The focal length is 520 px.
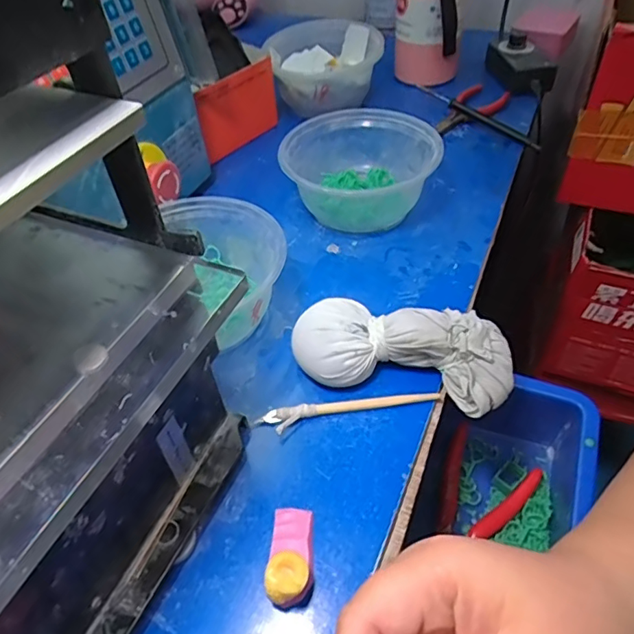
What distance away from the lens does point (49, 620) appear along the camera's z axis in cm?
21.7

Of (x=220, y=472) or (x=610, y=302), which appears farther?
(x=610, y=302)

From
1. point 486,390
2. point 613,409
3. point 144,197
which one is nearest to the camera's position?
point 144,197

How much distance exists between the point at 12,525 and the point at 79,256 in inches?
4.57

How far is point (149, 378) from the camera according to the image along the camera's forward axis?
0.546 feet

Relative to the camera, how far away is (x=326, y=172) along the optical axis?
0.496 meters

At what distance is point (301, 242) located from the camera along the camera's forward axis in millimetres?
452

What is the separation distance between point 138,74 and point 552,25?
0.693 metres

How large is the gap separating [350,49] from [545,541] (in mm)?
545

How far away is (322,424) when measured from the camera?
328 millimetres

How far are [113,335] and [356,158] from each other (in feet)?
1.248

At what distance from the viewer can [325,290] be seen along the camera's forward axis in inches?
16.09

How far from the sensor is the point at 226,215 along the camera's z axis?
0.401m

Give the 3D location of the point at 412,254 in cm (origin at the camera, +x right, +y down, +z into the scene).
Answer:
(7.9, -5.2, 43.0)

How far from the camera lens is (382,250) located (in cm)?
43.7

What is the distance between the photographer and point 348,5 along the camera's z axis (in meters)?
0.776

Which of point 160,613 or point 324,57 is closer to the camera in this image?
point 160,613

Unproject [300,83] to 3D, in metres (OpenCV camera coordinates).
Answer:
(-0.018, -0.251, 0.557)

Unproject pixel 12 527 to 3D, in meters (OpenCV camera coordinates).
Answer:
(-0.081, 0.056, 0.137)

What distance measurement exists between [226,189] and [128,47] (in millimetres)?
163

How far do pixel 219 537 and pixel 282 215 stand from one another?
294mm

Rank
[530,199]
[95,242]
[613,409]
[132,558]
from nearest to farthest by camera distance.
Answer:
1. [95,242]
2. [132,558]
3. [613,409]
4. [530,199]

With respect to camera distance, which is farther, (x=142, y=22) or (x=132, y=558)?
(x=142, y=22)
